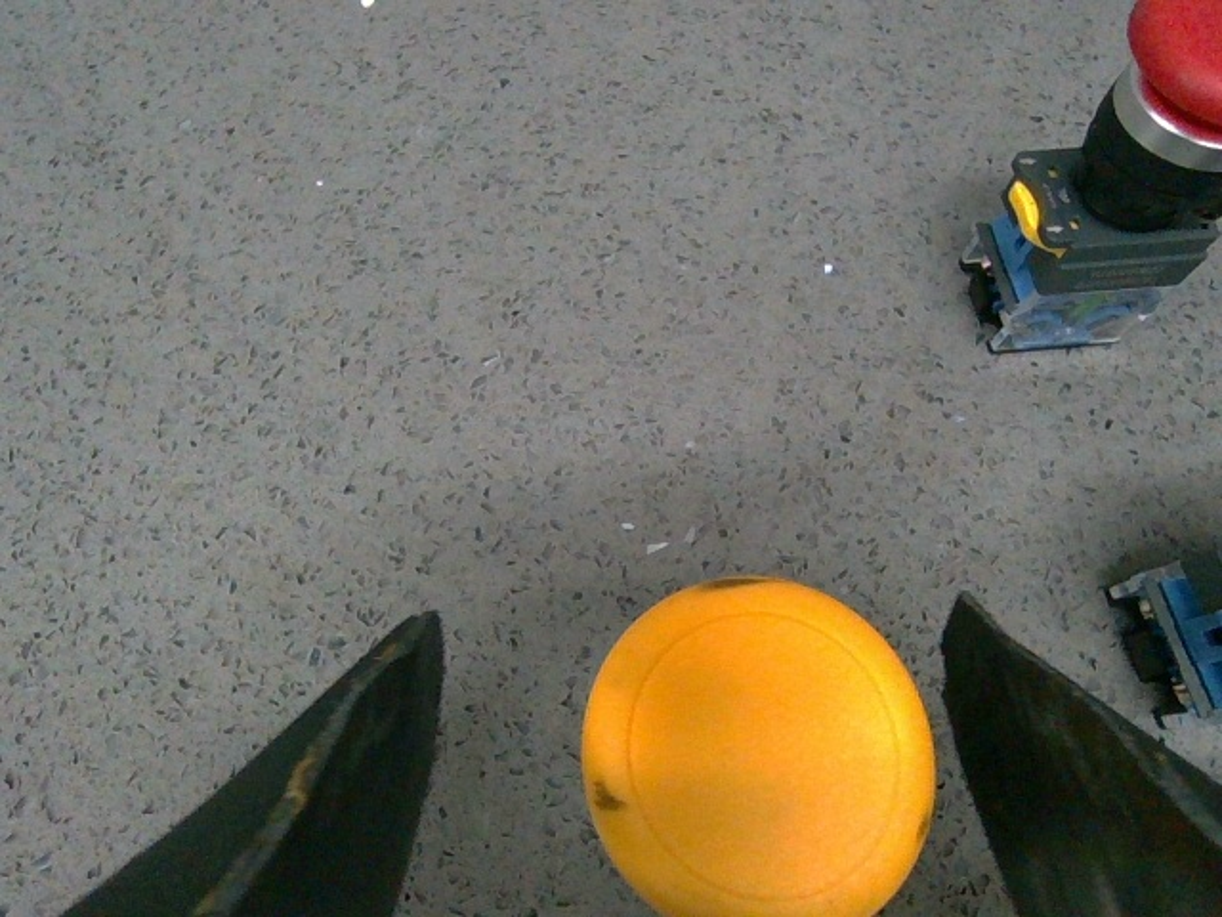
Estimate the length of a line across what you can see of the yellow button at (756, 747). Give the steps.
Physical size ≈ 3.6 cm
Edges: (583, 747), (932, 747)
Size in pixels = 932 - 583 = 349 px
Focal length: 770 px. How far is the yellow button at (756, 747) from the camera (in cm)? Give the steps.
Depth = focal length × physical size / size in pixels = 770 × 3.6 / 349 = 7.9 cm
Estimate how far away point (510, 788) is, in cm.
14.6
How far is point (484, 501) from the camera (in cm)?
17.0
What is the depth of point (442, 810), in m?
0.144
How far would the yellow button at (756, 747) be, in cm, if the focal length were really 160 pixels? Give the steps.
Depth = focal length × physical size / size in pixels = 160 × 3.6 / 349 = 1.7 cm
